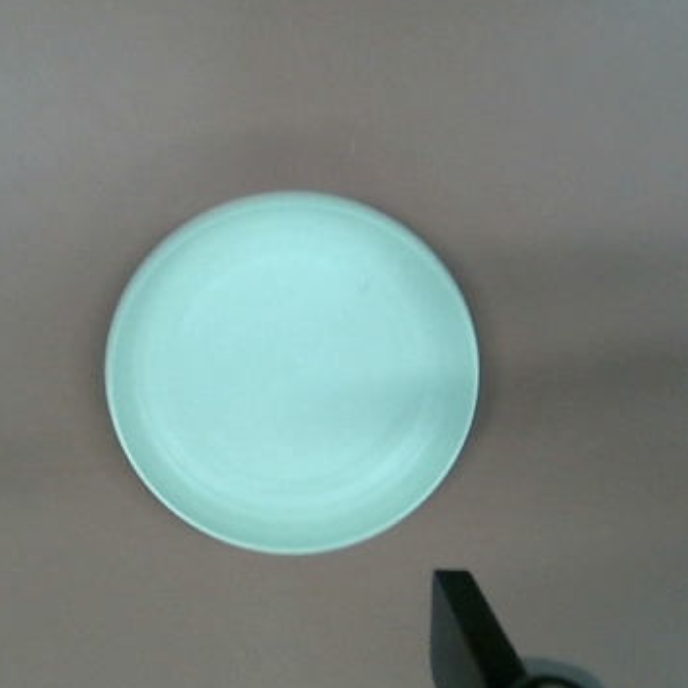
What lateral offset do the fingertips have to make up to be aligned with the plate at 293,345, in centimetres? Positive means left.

-3.1

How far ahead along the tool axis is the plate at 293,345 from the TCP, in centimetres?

31.8

